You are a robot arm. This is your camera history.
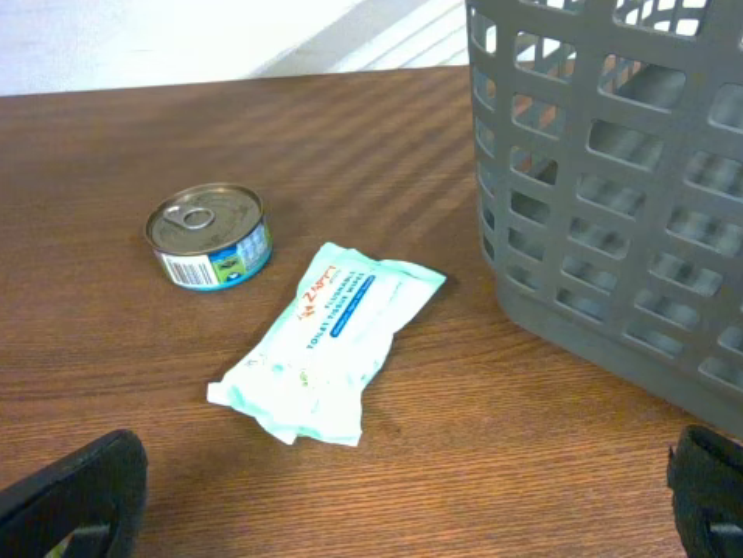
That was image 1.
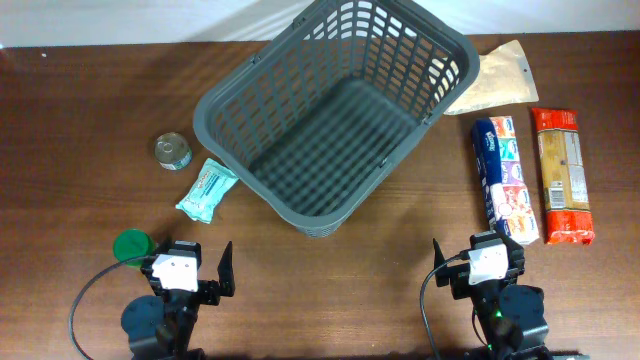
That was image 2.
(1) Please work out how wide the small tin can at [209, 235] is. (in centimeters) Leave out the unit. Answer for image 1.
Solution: 6.9
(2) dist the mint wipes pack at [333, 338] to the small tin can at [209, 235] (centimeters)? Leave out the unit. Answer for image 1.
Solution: 12.0
